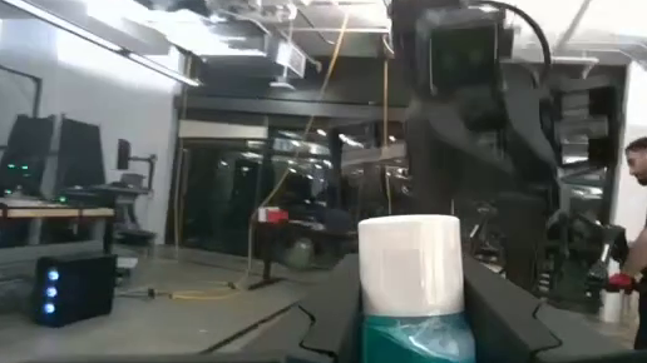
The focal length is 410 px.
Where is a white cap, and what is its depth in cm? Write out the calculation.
Location: (411, 267)
Edge pixels: (409, 215), (413, 316)
Span in pixels = √((413 − 409)² + (316 − 215)²) = 101 px
Physical span ≈ 2.0 cm
Depth = focal length × physical span ÷ span in pixels = 410 × 2.0 ÷ 101 = 8.1 cm
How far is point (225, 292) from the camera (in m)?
4.308
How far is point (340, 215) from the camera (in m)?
4.924
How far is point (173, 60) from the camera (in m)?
4.869
